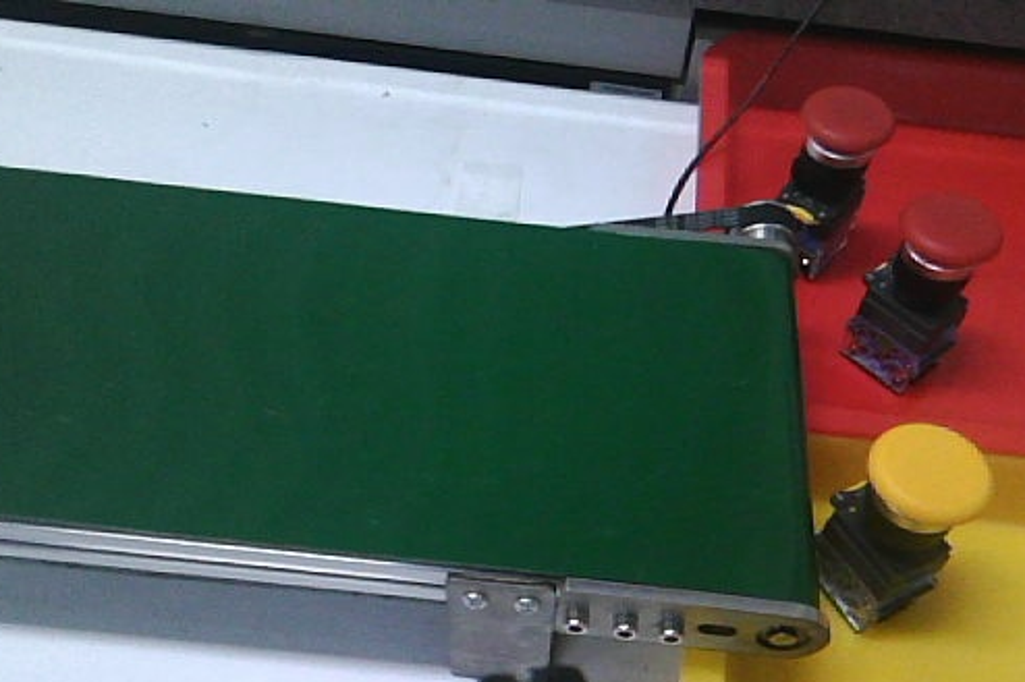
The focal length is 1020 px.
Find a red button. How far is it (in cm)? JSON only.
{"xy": [849, 123], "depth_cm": 41.5}
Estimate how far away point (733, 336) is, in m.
0.36
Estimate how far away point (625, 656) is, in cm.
36.4
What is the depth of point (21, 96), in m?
0.52
